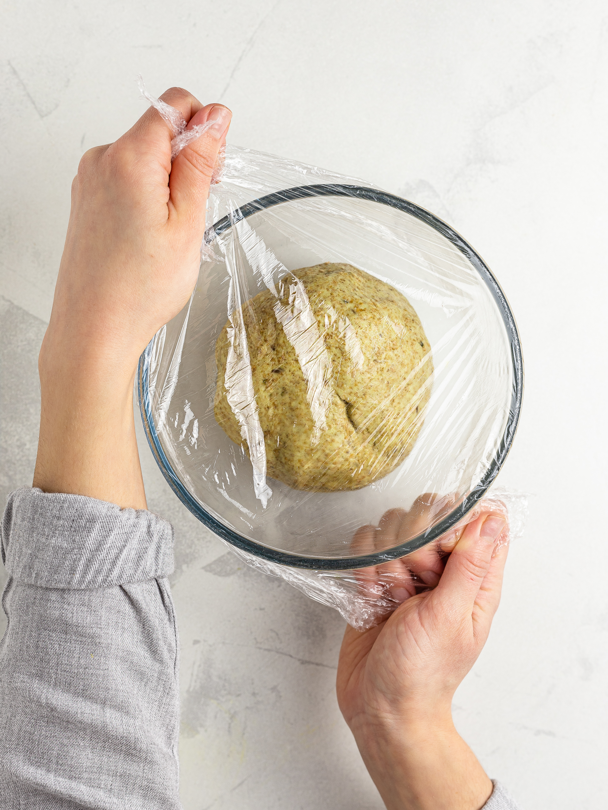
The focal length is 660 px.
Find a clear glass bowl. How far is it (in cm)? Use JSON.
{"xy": [450, 411], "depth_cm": 39.4}
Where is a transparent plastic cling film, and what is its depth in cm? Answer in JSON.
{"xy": [334, 382], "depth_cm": 35.2}
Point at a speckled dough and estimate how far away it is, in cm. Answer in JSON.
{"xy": [331, 377], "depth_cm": 35.1}
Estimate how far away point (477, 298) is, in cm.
39.2
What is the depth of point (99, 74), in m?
0.454
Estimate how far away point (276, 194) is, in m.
0.366
